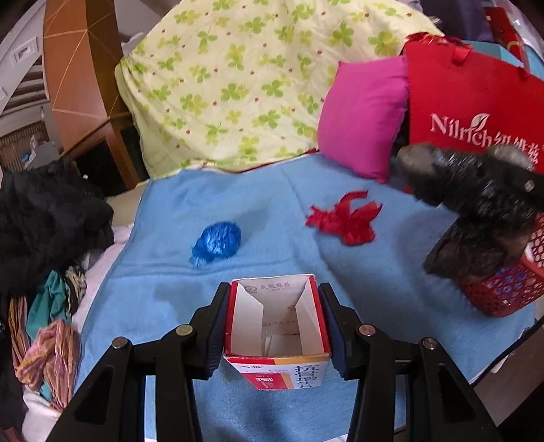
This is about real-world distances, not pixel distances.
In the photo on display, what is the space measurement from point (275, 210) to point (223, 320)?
41.3 cm

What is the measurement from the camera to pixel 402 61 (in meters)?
0.373

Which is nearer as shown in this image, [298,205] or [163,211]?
[298,205]

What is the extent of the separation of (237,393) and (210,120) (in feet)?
3.377

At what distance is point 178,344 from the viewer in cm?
6.5

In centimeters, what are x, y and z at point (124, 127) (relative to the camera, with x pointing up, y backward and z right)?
(48.4, -87.0, -74.2)

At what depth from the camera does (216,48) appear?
32.02 inches

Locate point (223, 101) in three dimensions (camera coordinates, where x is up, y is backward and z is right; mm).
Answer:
(571, -926, -227)

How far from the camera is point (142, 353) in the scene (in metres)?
0.062

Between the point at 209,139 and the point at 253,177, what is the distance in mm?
345

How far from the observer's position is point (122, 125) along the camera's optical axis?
84.7cm

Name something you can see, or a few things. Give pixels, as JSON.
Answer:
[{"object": "black bag", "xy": [478, 214]}]

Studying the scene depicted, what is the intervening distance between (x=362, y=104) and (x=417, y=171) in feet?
1.533

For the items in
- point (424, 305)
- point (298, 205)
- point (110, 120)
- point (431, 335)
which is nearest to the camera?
point (431, 335)

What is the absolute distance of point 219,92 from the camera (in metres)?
0.910

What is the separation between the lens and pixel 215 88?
900 mm

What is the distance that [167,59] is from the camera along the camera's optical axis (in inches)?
31.71

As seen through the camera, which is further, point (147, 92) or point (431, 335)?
point (147, 92)
